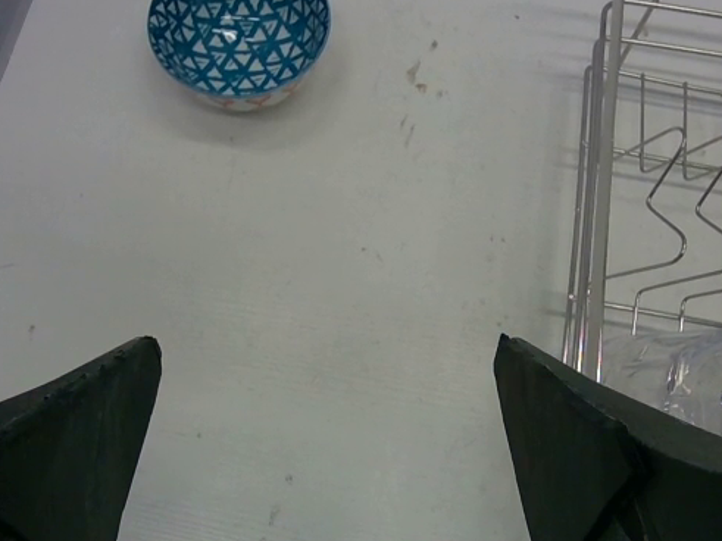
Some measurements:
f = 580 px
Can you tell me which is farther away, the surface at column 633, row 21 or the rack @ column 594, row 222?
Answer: surface at column 633, row 21
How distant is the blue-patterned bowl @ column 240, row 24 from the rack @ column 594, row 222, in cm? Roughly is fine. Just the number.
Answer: 28
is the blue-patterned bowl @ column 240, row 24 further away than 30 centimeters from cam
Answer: Yes.
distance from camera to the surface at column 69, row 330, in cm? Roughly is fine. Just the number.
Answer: 37
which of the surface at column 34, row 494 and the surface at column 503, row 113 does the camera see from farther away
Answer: surface at column 503, row 113
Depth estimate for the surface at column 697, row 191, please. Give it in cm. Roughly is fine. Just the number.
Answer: 40
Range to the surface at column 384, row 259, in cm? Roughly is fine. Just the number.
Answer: 39
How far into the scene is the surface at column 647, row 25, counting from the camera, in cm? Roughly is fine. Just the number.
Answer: 44
